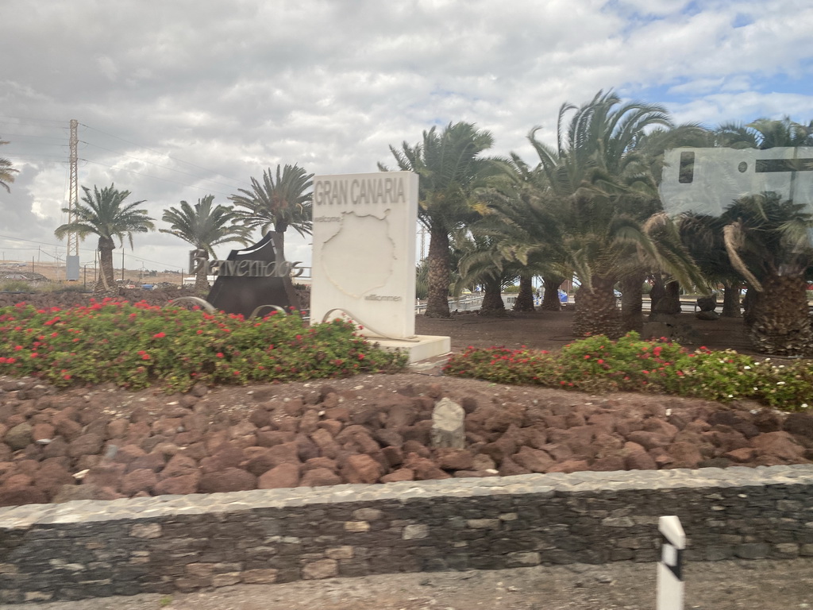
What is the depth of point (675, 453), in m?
4.29
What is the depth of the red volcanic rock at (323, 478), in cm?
377.7
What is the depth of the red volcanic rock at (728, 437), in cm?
470.3
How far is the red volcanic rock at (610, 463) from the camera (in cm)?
412.1
